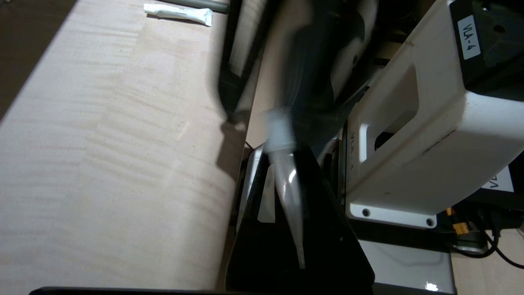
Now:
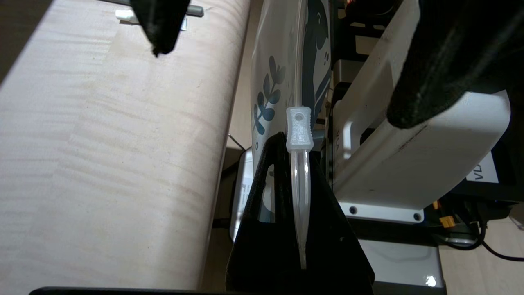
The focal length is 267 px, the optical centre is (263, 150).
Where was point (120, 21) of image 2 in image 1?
[147, 15]
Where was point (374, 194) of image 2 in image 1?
[389, 197]
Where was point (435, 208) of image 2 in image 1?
[449, 214]
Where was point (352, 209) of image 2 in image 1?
[365, 211]
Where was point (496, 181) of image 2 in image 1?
[511, 190]
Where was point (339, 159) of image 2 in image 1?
[354, 161]
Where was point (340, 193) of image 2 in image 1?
[353, 195]
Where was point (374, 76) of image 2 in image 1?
[396, 80]
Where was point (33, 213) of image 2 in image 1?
[61, 200]
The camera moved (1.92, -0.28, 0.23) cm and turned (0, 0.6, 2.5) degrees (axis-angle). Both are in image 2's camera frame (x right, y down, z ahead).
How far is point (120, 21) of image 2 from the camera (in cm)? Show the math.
Same point in image 1: (147, 15)
Lens distortion: small
Without the rotation = (147, 15) rotated by (0, -0.6, -2.5) degrees = (138, 20)
Parallax in x = 138 - 120 = 18 px
Pixels from centre = 138 - 263 = -125 px
Depth = (focal length * move right - pixels from centre * move ahead) / parallax = (267 * 1.92 - (-125) * 0.23) / 18 = (512.64 - (-28.75)) / 18 = 541.39 / 18 = 30.1 cm
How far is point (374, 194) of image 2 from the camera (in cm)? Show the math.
Same point in image 1: (389, 197)
Lens distortion: small
Without the rotation = (389, 197) rotated by (0, -0.6, -2.5) degrees = (388, 191)
Parallax in x = 388 - 374 = 14 px
Pixels from centre = 388 - 263 = 125 px
Depth = (focal length * move right - pixels from centre * move ahead) / parallax = (267 * 1.92 - 125 * 0.23) / 14 = (512.64 - 28.75) / 14 = 483.89 / 14 = 34.6 cm
